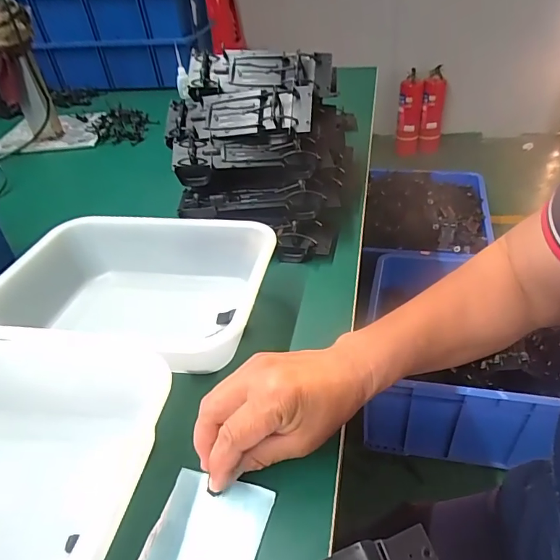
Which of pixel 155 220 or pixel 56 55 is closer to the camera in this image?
pixel 155 220

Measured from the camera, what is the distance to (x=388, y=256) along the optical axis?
4.168ft

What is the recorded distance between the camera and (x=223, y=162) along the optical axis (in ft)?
1.739

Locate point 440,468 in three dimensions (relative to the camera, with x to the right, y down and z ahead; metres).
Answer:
(0.408, 0.476, 1.019)

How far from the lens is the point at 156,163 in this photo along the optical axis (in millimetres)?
907

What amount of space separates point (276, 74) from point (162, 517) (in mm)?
545

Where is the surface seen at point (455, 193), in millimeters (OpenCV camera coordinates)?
(644, -314, 1517)

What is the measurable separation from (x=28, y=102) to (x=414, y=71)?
2.209 metres

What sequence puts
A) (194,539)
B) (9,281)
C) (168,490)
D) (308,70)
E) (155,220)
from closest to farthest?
(194,539)
(168,490)
(9,281)
(155,220)
(308,70)

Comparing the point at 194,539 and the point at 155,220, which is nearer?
the point at 194,539

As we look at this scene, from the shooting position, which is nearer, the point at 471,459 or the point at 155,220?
the point at 155,220

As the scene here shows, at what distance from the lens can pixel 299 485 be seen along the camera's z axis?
0.290 metres

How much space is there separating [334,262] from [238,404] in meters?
0.262

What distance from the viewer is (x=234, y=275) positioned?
0.481 m

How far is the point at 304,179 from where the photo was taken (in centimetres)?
53.7

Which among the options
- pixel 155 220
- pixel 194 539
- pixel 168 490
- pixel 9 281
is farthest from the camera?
pixel 155 220

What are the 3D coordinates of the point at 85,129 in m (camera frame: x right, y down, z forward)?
(-0.390, -0.302, 0.922)

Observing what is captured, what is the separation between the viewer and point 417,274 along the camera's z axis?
3.958 ft

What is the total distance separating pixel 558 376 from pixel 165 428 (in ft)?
3.450

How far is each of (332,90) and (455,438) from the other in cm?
82.0

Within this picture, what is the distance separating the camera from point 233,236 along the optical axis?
0.463m

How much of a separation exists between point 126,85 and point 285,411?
118.3 centimetres

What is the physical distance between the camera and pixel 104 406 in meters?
0.361
